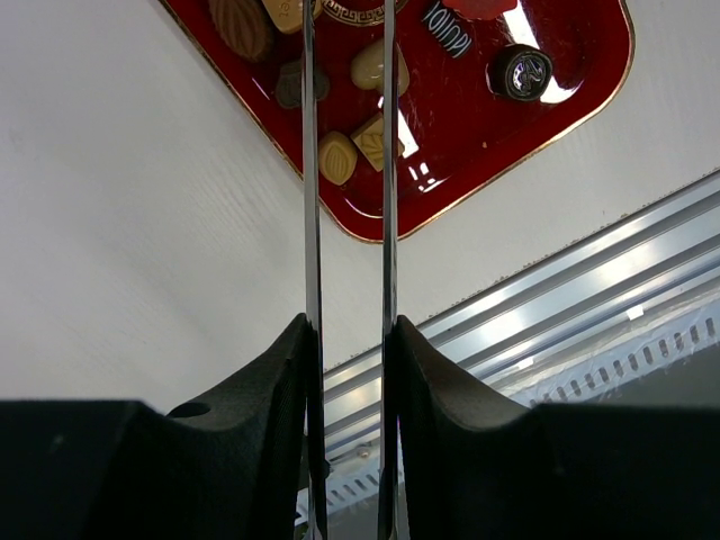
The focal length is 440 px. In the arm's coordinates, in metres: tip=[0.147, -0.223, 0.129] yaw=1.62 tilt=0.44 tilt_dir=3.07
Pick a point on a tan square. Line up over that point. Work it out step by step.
Tan square: at (368, 137)
Spot straight below the gripper: (342, 228)
Error right in the image ≈ 0.013 m
Error up in the image ≈ 0.046 m
Image right, in the arm's axes = (cos(yaw), sin(yaw)) = (cos(1.62), sin(1.62)) = (-0.049, 0.999)
Image up, in the arm's axes = (-sin(yaw), cos(yaw)) = (-0.999, -0.049)
Move = error right * image right + error up * image up = 0.013 * (-0.049, 0.999) + 0.046 * (-0.999, -0.049) = (-0.047, 0.011) m
Goal = tip + move = (0.147, -0.223) + (-0.047, 0.011) = (0.100, -0.212) m
Length of the move = sqrt((-0.047)^2 + 0.011^2) = 0.048 m
Lined up before moving (within 0.02 m)? 0.048 >= 0.02, so no
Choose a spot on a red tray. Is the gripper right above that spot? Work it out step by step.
Red tray: at (474, 134)
Spot straight below the gripper: (342, 228)
Error right in the image ≈ 0.071 m
Error up in the image ≈ 0.046 m
Image right, in the arm's axes = (cos(yaw), sin(yaw)) = (cos(1.62), sin(1.62)) = (-0.049, 0.999)
Image up, in the arm's axes = (-sin(yaw), cos(yaw)) = (-0.999, -0.049)
Move = error right * image right + error up * image up = 0.071 * (-0.049, 0.999) + 0.046 * (-0.999, -0.049) = (-0.049, 0.069) m
Goal = tip + move = (0.147, -0.223) + (-0.049, 0.069) = (0.098, -0.154) m
Length of the move = sqrt((-0.049)^2 + 0.069^2) = 0.085 m
Lined up (within 0.02 m)? 0.085 >= 0.02, so no
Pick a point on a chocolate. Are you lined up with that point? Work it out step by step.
Chocolate: at (241, 21)
Spot straight below the gripper: (342, 228)
Error right in the image ≈ -0.043 m
Error up in the image ≈ 0.097 m
Image right, in the arm's axes = (cos(yaw), sin(yaw)) = (cos(1.62), sin(1.62)) = (-0.049, 0.999)
Image up, in the arm's axes = (-sin(yaw), cos(yaw)) = (-0.999, -0.049)
Move = error right * image right + error up * image up = -0.043 * (-0.049, 0.999) + 0.097 * (-0.999, -0.049) = (-0.095, -0.048) m
Goal = tip + move = (0.147, -0.223) + (-0.095, -0.048) = (0.052, -0.271) m
Length of the move = sqrt((-0.095)^2 + (-0.048)^2) = 0.106 m
Lined up (within 0.02 m)? 0.106 >= 0.02, so no
